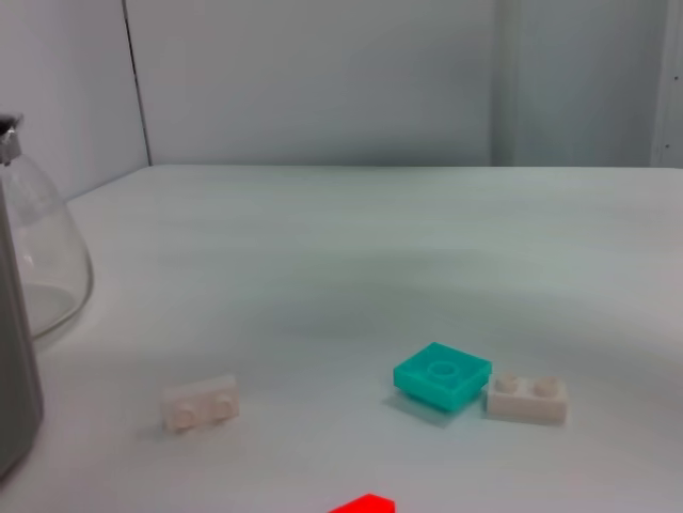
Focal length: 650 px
### How far is the teal block at (442, 374) from the cream block at (200, 404)?
Roughly 105mm.

### need width of the white block at (526, 398)
Maybe 19mm.

### How far back from the lens is the teal block at (442, 374)?
That's 287mm.

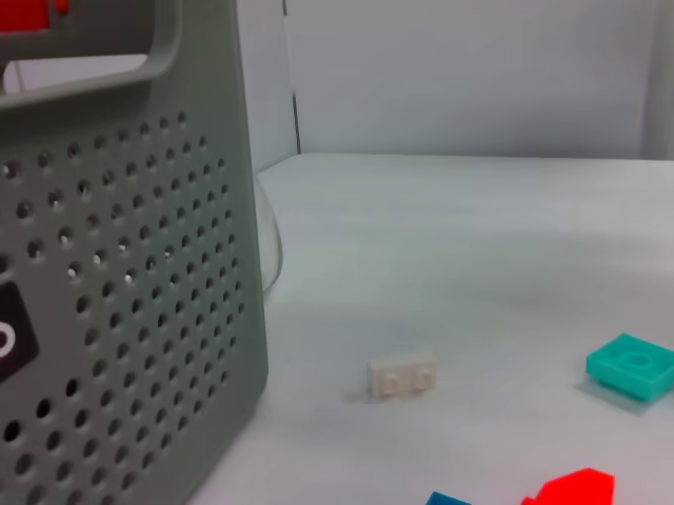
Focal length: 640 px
### How far is the white block at (403, 377) from the teal block at (630, 365)?
Roughly 101mm.

### How far back from the lens is the white block at (403, 377)?
That's 299mm.

